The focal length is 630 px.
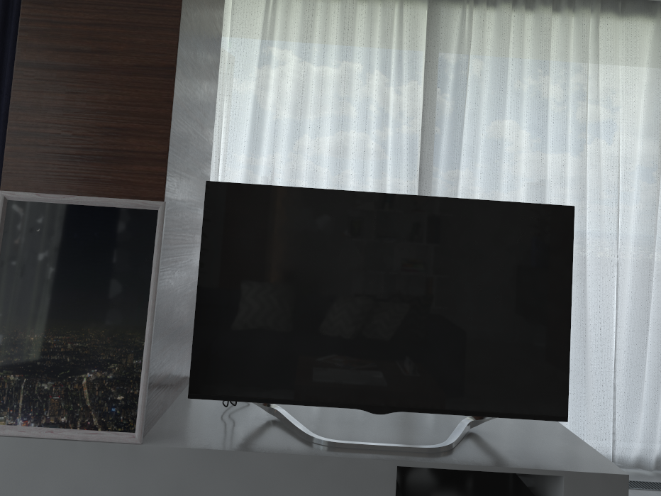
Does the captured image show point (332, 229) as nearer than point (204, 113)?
Yes

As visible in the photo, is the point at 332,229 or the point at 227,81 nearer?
the point at 332,229

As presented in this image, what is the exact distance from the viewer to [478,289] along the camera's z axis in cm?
209

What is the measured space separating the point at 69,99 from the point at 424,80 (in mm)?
2068

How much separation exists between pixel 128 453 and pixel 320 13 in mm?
2529

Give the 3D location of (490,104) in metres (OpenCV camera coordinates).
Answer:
(0.89, -0.80, 3.43)

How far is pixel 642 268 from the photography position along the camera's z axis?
11.3ft

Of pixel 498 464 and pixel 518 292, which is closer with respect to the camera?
pixel 498 464

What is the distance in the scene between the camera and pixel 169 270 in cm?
207

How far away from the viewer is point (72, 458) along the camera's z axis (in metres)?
1.85

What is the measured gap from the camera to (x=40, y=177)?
189 centimetres

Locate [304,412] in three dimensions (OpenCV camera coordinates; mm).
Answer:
(-93, 584, 2313)

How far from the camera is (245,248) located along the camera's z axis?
6.78 feet

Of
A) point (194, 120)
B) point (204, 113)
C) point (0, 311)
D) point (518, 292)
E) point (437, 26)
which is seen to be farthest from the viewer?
point (437, 26)

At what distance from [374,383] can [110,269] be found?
904 mm

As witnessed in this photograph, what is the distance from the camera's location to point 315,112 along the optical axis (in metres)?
3.42

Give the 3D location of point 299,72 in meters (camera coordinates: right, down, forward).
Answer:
(-0.17, -0.96, 3.37)

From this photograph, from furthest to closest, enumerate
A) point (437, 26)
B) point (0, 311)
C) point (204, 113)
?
1. point (437, 26)
2. point (204, 113)
3. point (0, 311)

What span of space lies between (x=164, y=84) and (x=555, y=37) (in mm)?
2469

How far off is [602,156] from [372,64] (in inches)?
54.1

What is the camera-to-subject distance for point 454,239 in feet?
6.84

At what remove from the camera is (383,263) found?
6.82ft

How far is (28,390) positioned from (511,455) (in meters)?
1.46
